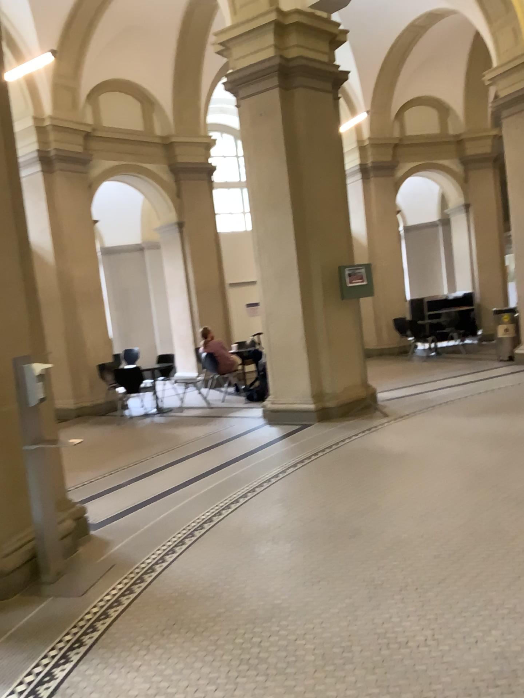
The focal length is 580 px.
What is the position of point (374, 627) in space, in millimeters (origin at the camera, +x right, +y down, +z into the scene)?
(490, 1240, 2582)

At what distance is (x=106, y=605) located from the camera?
3.07 metres

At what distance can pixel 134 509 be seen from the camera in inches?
177

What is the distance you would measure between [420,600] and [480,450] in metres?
2.51

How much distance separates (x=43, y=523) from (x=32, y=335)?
124 centimetres

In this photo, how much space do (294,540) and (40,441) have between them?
1705 millimetres

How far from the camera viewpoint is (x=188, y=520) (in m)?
4.14

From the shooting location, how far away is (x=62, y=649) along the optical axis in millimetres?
2699

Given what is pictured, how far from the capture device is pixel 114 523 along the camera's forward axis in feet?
14.0

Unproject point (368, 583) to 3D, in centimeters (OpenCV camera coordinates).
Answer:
(54, 120, 297)

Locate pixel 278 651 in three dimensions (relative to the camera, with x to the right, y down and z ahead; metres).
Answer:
(0.07, 1.30, 2.48)

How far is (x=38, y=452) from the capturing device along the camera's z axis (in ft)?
11.3

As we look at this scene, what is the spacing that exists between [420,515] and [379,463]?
1189mm

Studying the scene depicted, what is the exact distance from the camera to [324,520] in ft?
12.7

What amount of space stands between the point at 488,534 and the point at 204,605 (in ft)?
5.46

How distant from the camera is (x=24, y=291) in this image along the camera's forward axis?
3824 mm

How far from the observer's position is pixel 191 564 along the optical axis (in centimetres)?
343
